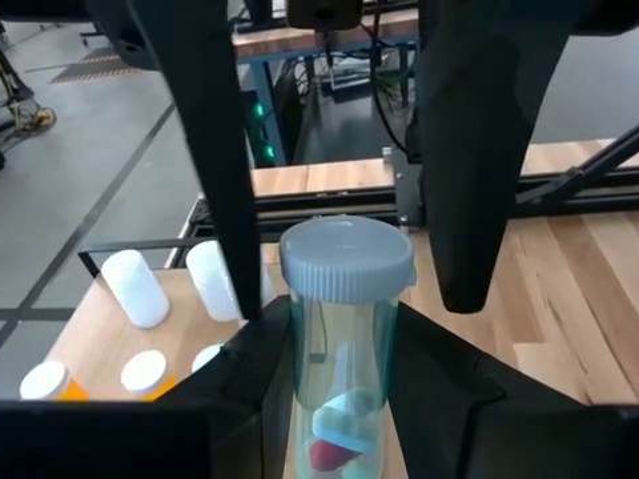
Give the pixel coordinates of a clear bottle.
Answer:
(341, 338)

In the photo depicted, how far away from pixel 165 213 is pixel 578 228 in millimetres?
2052

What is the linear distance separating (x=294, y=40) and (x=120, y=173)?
1699mm

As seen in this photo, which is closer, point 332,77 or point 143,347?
point 143,347

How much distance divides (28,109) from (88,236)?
2.201 m

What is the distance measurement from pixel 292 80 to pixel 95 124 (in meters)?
2.082

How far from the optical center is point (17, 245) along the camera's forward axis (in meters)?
2.245

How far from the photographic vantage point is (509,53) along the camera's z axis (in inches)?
3.05

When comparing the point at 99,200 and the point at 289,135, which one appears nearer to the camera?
the point at 289,135

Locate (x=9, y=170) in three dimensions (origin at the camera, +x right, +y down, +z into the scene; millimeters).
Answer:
(-2208, -489, 2978)

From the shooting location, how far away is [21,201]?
8.567 ft

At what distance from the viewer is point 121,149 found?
9.628 ft

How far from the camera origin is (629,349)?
0.430 meters

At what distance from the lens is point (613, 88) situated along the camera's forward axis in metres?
2.363

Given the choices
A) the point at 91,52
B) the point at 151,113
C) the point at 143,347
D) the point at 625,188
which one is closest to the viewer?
the point at 143,347

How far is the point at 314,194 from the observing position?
68.0 centimetres

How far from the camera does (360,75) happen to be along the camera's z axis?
8.351 feet

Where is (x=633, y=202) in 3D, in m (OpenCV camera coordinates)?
(0.406, -0.047, 0.568)
